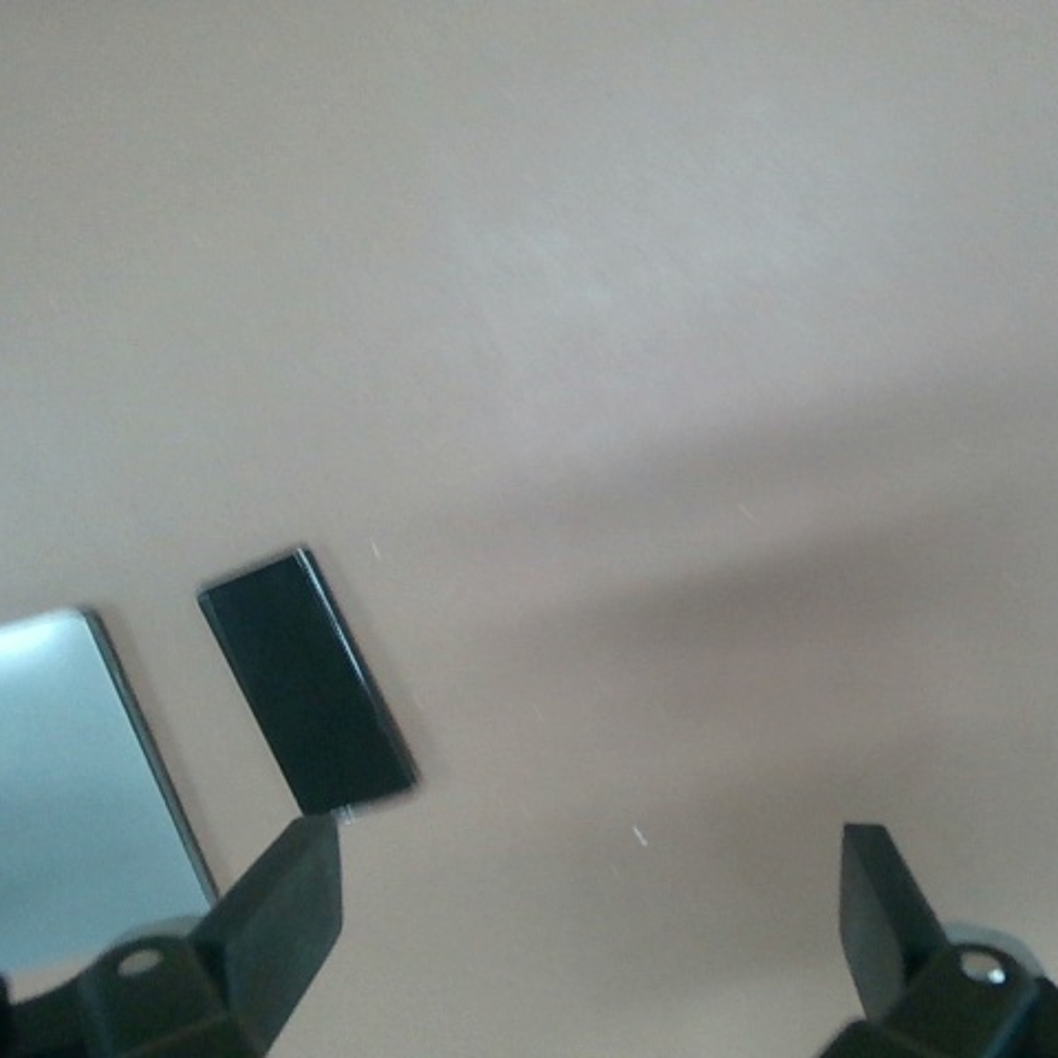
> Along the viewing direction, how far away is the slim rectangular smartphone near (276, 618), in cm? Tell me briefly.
From the lens, the slim rectangular smartphone near (276, 618) is about 48.7 cm away.
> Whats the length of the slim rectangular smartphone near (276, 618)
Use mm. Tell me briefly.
The span of the slim rectangular smartphone near (276, 618) along its longest direction is 154 mm.
